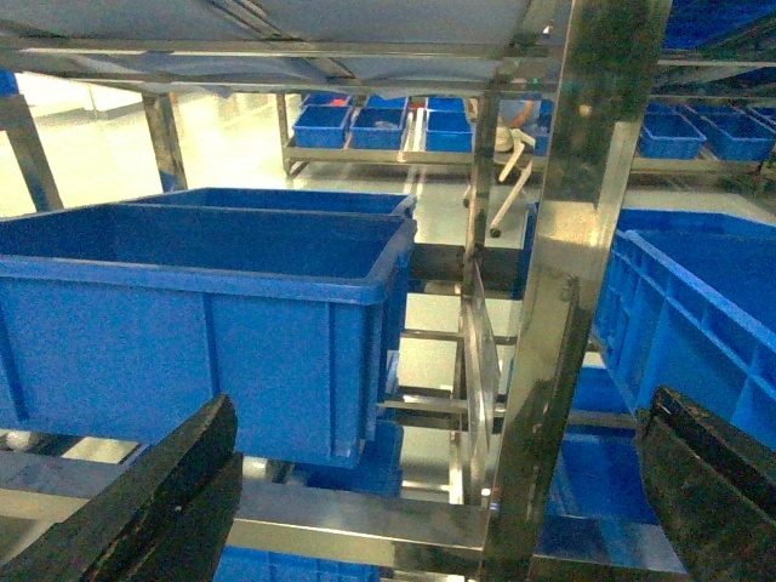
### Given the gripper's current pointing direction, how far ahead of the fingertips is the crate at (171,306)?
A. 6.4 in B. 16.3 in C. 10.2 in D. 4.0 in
C.

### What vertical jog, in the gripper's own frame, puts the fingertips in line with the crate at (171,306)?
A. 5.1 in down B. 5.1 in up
A.

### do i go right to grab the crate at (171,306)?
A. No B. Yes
A.

